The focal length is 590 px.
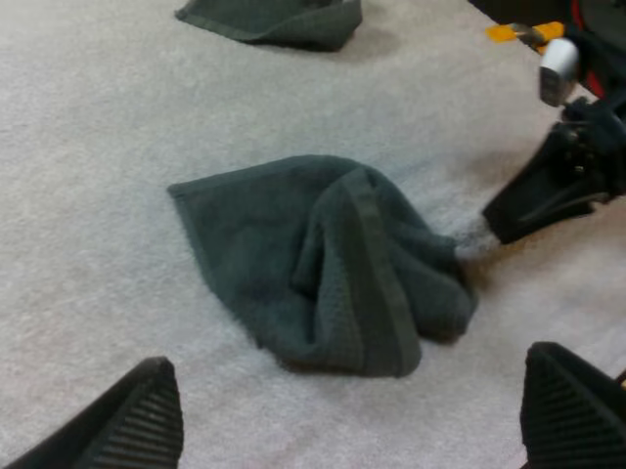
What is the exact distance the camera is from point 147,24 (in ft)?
2.064

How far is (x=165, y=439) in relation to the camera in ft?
0.310

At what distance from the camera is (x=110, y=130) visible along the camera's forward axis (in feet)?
1.719

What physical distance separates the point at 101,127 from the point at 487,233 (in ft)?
1.149

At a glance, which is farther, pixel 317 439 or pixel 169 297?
pixel 169 297

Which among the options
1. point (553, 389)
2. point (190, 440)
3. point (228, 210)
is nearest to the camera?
point (553, 389)

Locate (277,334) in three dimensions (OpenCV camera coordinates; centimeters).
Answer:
(-3.4, 6.3, 41.9)

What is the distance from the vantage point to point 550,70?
427 mm

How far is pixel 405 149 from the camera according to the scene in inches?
22.60

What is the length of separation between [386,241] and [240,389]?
0.167 m

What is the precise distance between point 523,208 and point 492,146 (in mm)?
222

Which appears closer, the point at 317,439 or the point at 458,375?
the point at 317,439

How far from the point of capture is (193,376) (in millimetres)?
394

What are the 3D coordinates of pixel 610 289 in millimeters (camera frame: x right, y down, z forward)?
(242, 38, 509)

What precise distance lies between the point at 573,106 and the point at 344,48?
1.078 feet

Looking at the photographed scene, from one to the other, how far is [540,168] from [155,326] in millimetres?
280

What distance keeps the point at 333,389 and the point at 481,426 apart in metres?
0.105

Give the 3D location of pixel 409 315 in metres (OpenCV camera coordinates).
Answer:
(0.062, 0.052, 0.440)

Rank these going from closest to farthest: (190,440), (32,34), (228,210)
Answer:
(190,440)
(228,210)
(32,34)

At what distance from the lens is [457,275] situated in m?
0.488

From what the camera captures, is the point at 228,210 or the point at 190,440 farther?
the point at 228,210

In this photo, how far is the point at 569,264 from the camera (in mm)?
518

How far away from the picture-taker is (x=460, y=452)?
0.395 meters
